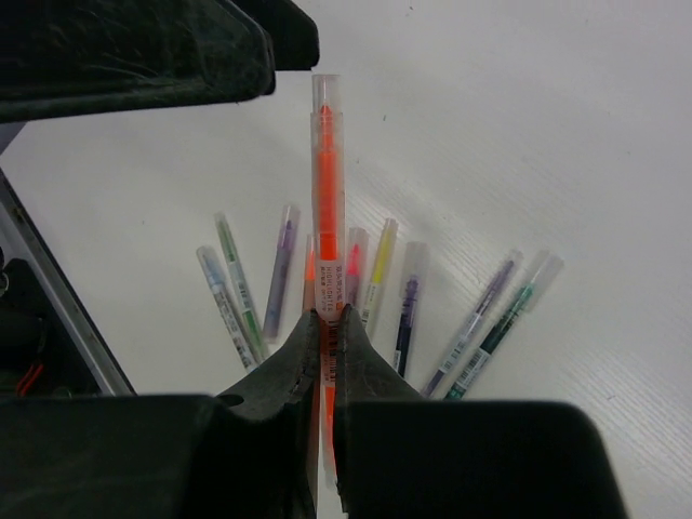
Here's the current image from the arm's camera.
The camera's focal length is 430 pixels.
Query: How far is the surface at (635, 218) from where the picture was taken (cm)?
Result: 28 cm.
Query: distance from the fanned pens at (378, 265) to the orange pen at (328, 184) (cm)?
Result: 20 cm.
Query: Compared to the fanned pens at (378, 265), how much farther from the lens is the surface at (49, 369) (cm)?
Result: 9 cm.
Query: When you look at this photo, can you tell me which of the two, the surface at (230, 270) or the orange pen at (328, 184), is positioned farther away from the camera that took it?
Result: The surface at (230, 270).
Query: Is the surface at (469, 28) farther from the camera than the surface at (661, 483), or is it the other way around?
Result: The surface at (469, 28).
